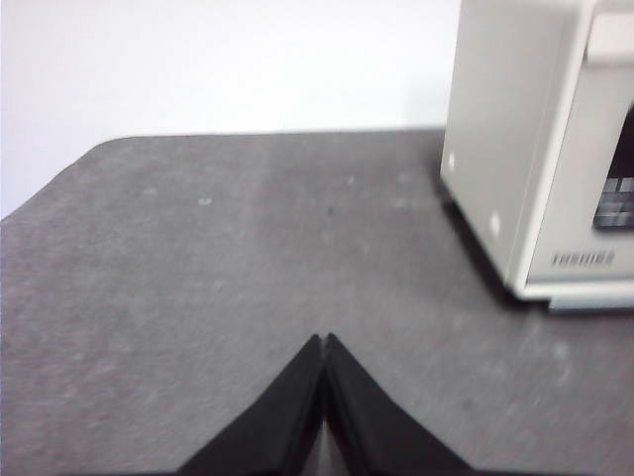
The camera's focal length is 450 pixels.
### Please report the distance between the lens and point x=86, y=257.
16.4 in

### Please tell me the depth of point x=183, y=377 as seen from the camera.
11.4 in

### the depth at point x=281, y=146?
26.7 in

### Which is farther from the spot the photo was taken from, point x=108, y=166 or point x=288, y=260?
point x=108, y=166

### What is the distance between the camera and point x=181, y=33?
25.3 in

